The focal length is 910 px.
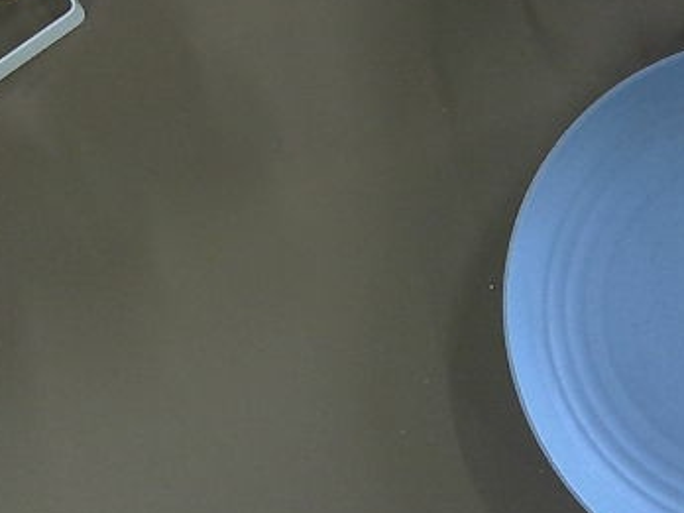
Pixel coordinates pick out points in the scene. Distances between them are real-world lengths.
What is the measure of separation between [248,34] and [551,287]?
0.577 ft

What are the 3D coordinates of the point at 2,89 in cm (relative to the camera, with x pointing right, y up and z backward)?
(-15.8, 7.8, -41.6)

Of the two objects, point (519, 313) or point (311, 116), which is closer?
point (519, 313)

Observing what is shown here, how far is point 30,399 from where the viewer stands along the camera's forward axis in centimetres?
40.6

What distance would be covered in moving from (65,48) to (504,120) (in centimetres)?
20.4

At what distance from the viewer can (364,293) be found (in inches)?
15.98

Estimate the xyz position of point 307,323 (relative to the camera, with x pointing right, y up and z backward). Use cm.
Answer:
(-1.5, -2.9, -40.5)

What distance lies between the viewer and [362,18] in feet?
1.356

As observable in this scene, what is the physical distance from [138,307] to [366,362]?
0.342ft

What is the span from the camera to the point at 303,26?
0.413 meters

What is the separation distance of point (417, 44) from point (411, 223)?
0.268ft

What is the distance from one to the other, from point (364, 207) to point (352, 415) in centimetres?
9.1

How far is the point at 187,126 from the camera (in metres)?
0.412

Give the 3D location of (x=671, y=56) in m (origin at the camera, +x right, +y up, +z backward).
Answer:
(0.137, 0.084, -0.383)

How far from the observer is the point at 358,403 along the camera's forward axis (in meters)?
0.402

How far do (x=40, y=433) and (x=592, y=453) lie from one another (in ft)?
0.779

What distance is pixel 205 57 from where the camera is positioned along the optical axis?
414mm

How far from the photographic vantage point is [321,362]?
40.4cm

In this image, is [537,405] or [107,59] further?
[107,59]

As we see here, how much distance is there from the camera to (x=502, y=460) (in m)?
0.400
